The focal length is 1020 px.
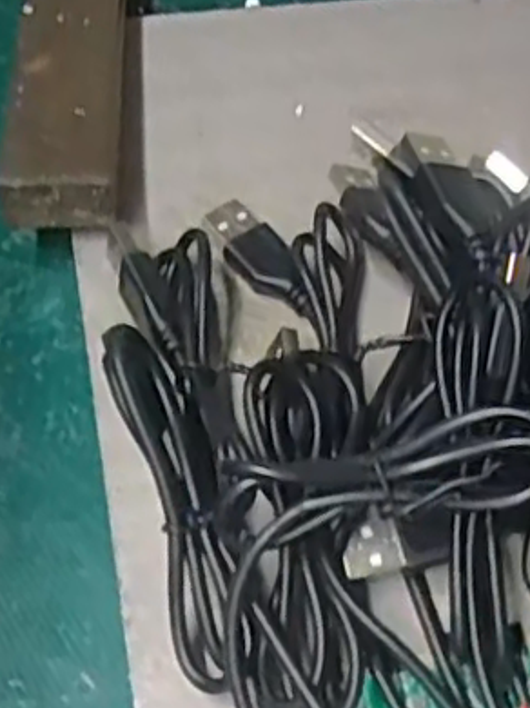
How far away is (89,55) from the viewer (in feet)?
0.972

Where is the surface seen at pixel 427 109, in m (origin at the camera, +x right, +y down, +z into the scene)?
(0.050, -0.075, 0.317)

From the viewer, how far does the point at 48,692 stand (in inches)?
8.57

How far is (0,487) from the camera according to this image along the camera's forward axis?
0.245m

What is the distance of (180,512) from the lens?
0.208 metres

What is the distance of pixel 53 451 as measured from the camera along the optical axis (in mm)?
252

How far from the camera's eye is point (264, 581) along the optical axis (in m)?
0.214

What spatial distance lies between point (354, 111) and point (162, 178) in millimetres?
65

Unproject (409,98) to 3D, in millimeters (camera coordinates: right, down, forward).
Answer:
(45, -79, 318)

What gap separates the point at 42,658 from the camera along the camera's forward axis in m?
0.222

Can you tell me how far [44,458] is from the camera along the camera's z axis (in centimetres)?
25.0

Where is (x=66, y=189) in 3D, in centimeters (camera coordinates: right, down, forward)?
(-5.1, -4.2, 26.4)

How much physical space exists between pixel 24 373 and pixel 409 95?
0.483ft

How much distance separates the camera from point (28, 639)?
0.224m
